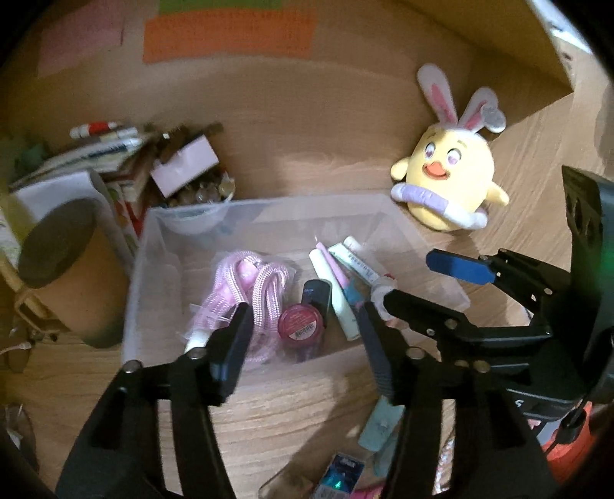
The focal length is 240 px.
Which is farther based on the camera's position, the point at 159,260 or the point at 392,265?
the point at 392,265

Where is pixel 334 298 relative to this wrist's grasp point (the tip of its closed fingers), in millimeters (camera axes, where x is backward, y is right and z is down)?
(-97, 28, 13)

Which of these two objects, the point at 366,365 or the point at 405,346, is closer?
the point at 405,346

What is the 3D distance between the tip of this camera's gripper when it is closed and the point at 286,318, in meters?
0.06

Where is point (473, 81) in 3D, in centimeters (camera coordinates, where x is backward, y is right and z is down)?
(-27.7, 31.9, -31.9)

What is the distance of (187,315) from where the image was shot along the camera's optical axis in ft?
0.66

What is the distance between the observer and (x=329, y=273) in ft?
0.80

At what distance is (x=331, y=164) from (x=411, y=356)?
0.34 meters

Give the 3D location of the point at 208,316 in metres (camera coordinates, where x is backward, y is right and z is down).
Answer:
(-0.169, -0.077, 0.053)

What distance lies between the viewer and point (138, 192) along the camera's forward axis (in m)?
0.19

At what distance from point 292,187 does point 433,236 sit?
9.70 inches

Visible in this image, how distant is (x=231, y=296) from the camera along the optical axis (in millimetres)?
198

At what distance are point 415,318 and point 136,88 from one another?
0.36m

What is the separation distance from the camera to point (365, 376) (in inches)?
7.41

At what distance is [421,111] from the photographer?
1.084 ft

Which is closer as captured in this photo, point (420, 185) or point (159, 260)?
point (159, 260)

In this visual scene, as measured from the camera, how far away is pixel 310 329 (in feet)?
0.58

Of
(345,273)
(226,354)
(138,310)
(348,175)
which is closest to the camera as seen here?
(226,354)

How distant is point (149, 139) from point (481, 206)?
48.7cm

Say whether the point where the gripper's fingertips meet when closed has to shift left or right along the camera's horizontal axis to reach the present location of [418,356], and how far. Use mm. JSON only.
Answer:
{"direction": "right", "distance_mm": 40}

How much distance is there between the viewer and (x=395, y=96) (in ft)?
0.99

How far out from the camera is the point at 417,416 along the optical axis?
0.05 meters

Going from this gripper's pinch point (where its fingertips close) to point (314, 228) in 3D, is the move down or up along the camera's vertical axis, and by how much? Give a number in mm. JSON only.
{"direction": "up", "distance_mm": 58}

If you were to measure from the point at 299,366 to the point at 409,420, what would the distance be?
3.19 inches

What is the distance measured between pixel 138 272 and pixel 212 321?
0.07 metres

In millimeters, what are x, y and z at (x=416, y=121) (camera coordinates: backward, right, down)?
(-344, 195, -228)

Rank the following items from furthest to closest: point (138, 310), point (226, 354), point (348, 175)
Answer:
point (348, 175) → point (138, 310) → point (226, 354)
